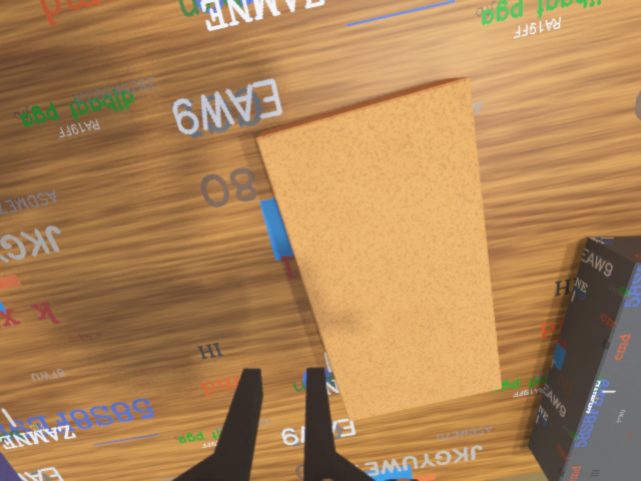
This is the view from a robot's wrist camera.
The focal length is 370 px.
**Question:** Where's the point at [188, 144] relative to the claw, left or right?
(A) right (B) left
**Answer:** B

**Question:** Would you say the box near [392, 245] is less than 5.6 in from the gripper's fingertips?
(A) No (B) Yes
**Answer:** B

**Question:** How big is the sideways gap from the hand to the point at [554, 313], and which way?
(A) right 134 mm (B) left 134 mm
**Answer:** A

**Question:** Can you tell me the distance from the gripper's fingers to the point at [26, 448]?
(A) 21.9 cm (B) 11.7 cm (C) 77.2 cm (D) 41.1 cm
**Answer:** A

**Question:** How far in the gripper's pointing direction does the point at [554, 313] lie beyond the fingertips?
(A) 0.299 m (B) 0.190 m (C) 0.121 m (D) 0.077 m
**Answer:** D

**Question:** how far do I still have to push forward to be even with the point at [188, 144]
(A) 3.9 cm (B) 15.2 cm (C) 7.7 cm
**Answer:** C

